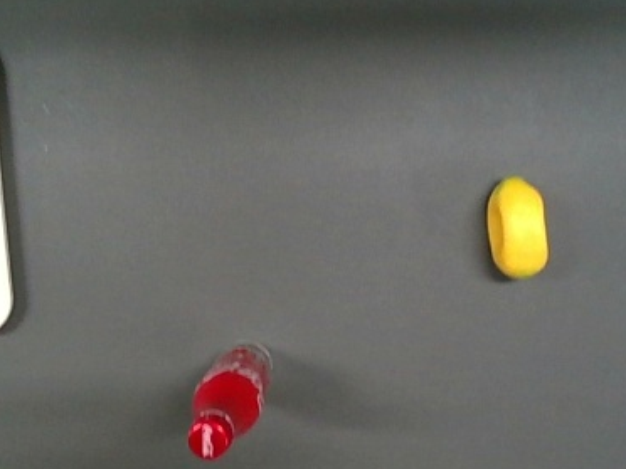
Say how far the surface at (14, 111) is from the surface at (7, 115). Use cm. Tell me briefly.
About 0.7 centimetres.
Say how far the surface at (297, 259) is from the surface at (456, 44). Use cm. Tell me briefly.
About 23.5 centimetres.
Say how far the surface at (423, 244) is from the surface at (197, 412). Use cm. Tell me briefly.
About 25.6 centimetres.
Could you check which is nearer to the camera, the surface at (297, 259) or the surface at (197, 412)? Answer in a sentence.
It's the surface at (197, 412).
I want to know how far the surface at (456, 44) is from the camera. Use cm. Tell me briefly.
About 57.9 centimetres from the camera.
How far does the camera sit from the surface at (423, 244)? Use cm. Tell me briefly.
58.7 centimetres, roughly.
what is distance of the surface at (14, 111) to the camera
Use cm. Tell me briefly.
59.0 centimetres from the camera.
